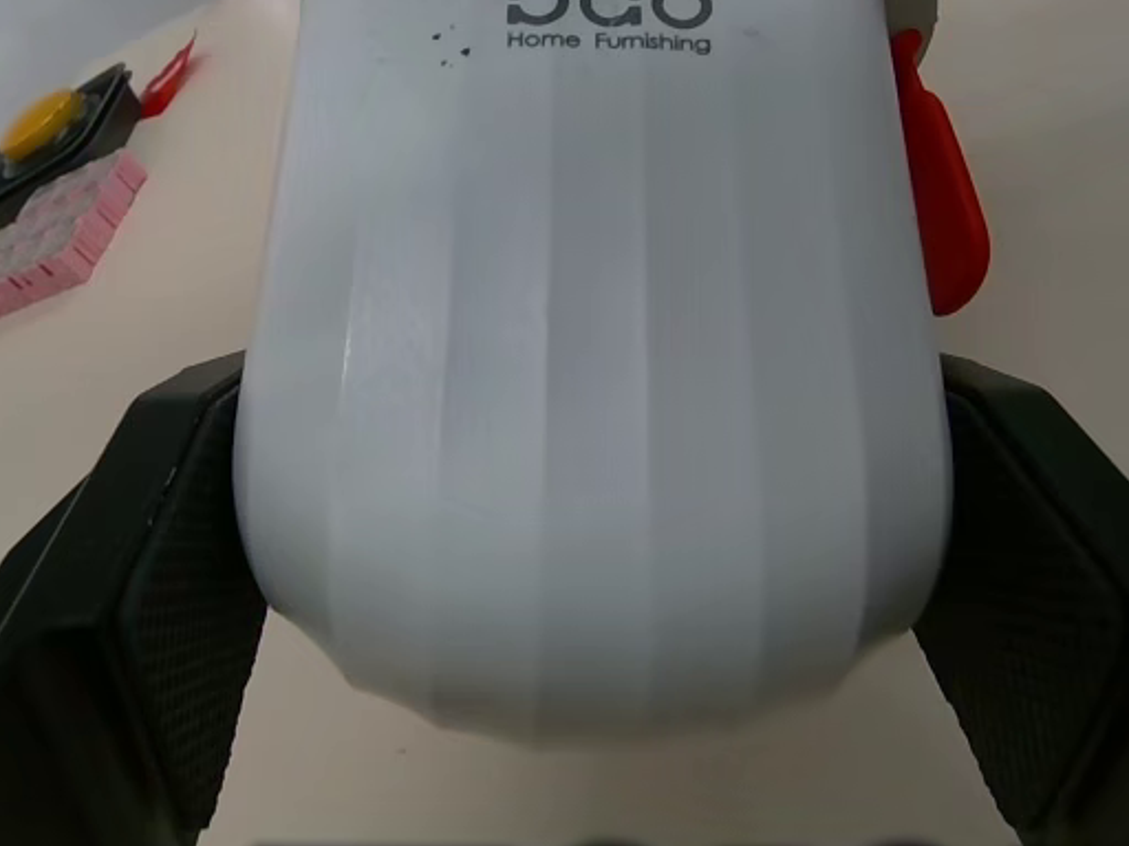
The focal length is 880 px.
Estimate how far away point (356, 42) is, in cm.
8.3
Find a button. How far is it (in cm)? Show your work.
Position in the image: (38, 128)
Edges: (2, 154), (79, 92)
Size in the image = √((79 − 2)² + (154 − 92)²) = 99 px
Physical size ≈ 5.9 cm
Depth = focal length × physical size / size in the image = 880 × 5.9 / 99 = 52.4 cm
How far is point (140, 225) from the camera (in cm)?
44.5
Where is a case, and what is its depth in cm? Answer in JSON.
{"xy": [592, 298], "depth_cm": 6.8}
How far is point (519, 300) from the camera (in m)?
0.07
